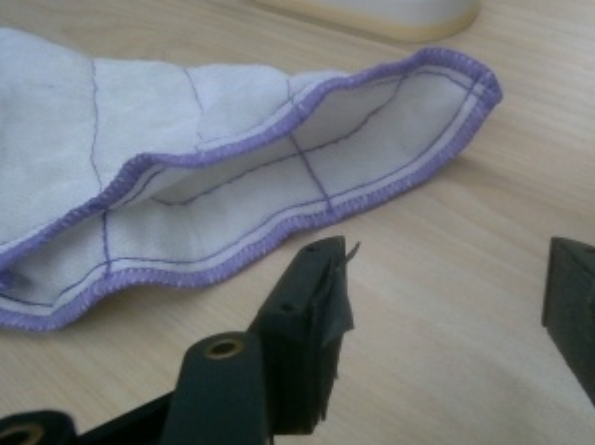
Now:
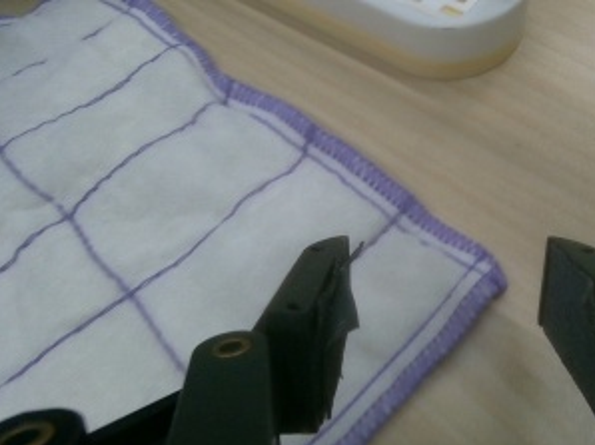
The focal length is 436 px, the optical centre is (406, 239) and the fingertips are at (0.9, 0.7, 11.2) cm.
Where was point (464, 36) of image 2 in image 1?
[433, 2]
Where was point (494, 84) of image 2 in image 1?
[466, 42]
